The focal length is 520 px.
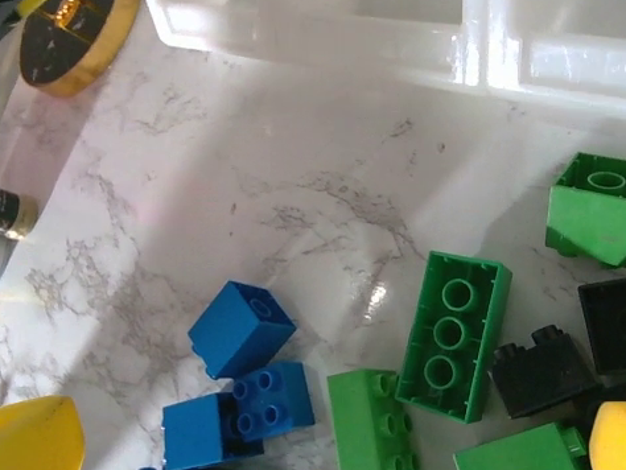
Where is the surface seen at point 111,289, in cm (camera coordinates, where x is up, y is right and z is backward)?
(-3.9, -14.2, -37.2)

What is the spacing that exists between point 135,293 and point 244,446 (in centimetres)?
14.5

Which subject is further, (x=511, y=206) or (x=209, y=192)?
(x=209, y=192)

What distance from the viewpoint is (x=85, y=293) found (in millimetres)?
389

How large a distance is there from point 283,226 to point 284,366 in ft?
0.268

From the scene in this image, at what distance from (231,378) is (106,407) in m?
0.110

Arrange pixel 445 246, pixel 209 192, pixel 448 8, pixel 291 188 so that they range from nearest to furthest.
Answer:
pixel 445 246
pixel 448 8
pixel 291 188
pixel 209 192

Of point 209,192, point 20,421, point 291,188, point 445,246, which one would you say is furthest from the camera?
point 209,192

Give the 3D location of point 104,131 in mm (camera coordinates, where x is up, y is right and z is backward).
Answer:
(85, -169, -428)

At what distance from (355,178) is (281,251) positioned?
5.9 cm

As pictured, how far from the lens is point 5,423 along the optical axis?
0.268 ft

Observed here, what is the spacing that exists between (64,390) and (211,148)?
202 millimetres

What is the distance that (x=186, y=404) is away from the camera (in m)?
0.265

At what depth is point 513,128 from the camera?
9.32 inches

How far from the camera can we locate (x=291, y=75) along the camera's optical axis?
325mm

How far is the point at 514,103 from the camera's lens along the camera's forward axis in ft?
0.784

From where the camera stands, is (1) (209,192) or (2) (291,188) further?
(1) (209,192)

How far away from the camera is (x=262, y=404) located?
0.254m

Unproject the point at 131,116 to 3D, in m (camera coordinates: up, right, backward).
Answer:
(0.093, -0.143, -0.412)

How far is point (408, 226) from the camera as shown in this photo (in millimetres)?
254

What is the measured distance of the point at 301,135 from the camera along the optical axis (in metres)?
0.308

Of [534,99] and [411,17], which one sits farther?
[411,17]

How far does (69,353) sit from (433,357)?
0.286 meters
